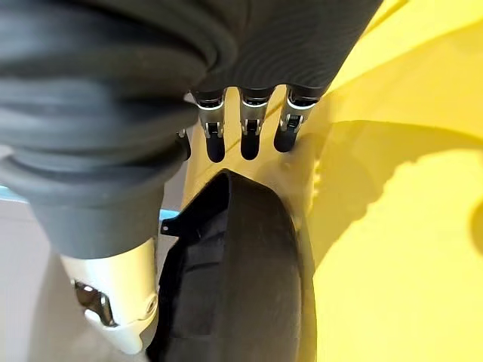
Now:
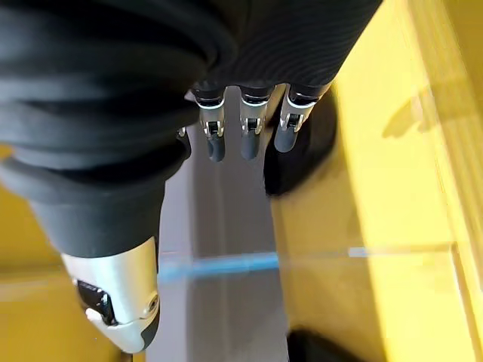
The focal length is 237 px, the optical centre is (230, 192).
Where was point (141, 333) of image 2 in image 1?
on the gripper
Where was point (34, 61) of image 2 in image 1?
on the gripper
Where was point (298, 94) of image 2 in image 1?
on the gripper
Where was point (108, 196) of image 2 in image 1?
on the gripper
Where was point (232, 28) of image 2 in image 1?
on the gripper
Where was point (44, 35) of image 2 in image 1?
on the gripper
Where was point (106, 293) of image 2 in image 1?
on the gripper
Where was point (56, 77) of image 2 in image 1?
on the gripper
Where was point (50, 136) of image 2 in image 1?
on the gripper
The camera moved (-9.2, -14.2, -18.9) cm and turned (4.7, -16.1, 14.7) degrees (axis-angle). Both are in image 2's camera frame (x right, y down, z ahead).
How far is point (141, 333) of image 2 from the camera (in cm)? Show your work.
In image 1: it moves with the camera, so can't triangulate
Depth ≈ 10.5 cm
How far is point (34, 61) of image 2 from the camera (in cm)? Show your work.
In image 1: it moves with the camera, so can't triangulate
Depth ≈ 4.2 cm
